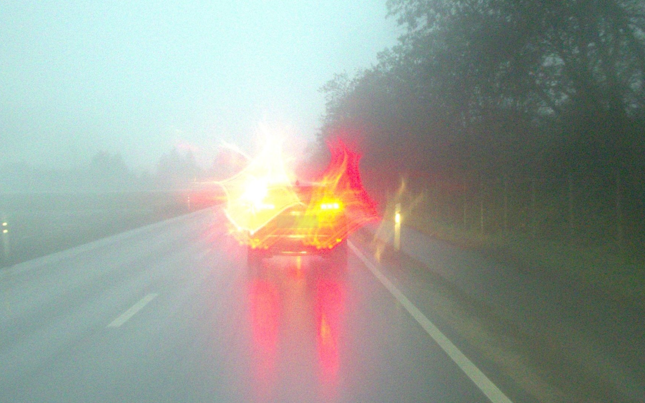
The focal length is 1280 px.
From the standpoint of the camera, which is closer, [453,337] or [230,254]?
[453,337]

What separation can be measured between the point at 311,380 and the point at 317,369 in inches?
12.1

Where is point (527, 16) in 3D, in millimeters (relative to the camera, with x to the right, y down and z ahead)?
(5591, -5005, 34948)

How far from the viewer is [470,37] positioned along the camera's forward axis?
3182 centimetres

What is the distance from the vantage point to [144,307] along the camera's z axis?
15.0 metres

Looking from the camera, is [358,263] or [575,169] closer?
[358,263]

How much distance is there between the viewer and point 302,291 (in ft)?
69.8

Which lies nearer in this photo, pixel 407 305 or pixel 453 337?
pixel 453 337

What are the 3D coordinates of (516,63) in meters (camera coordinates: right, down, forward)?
(5.24, -3.71, 34.56)

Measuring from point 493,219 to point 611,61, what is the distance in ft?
42.9

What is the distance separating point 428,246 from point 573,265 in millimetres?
3845

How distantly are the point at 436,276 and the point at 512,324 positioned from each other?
21.6ft

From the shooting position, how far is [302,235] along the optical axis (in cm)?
2116

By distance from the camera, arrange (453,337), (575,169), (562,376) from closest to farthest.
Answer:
(562,376) → (453,337) → (575,169)

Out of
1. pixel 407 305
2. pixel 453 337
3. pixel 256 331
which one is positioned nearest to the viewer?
pixel 453 337

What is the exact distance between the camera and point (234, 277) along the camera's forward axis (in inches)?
831

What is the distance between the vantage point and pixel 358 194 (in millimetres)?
21159

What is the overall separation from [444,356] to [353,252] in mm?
9603

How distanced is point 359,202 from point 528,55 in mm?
14386

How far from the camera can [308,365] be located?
69.0 ft

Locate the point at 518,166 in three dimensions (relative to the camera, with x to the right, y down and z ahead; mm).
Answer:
(7074, -1269, 46188)

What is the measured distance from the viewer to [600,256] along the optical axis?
2870cm

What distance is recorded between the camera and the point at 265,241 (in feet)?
69.6
